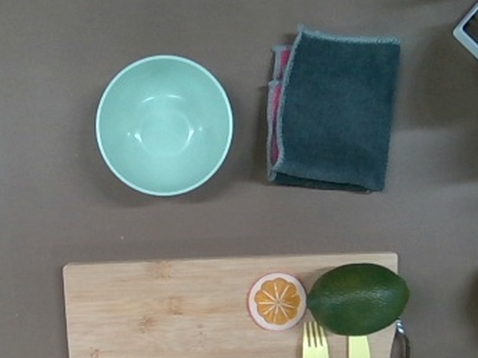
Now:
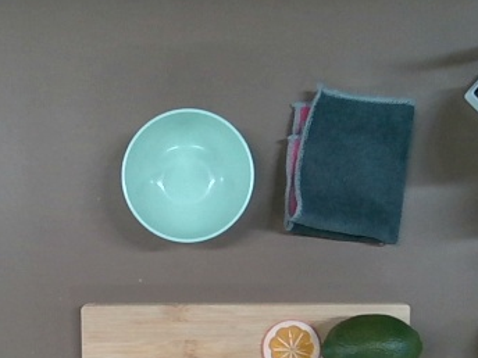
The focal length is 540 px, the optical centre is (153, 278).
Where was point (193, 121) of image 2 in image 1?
[169, 69]
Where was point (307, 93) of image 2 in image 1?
[288, 35]
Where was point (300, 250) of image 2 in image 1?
[284, 201]
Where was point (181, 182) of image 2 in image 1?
[159, 134]
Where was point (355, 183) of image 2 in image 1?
[338, 129]
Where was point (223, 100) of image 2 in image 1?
[200, 46]
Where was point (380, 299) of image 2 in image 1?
[366, 247]
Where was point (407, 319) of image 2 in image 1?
[395, 268]
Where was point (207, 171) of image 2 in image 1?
[186, 121]
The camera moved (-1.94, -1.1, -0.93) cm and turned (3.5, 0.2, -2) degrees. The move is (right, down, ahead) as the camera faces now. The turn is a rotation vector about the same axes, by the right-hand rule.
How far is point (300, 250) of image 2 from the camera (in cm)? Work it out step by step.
In image 1: (284, 201)
Lens distortion: small
Without the rotation = (284, 201) rotated by (-3.5, -0.2, 2) degrees = (283, 239)
Shift in x = 283 - 300 = -17 px
Pixels from centre = 283 - 153 = 130 px
Depth = (focal length * move right - pixels from centre * move ahead) / shift = (540 * (-1.94) - 130 * (-0.93)) / (-17) = (-1047.6 - (-120.9)) / (-17) = -926.7 / (-17) = 54.5 cm
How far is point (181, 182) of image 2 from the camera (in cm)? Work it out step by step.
In image 1: (159, 134)
Lens distortion: small
Without the rotation = (159, 134) rotated by (-3.5, -0.2, 2) degrees = (161, 169)
Shift in x = 161 - 181 = -20 px
Pixels from centre = 161 - 153 = 8 px
Depth = (focal length * move right - pixels from centre * move ahead) / shift = (540 * (-1.94) - 8 * (-0.93)) / (-20) = (-1047.6 - (-7.44)) / (-20) = -1040.16 / (-20) = 52.0 cm
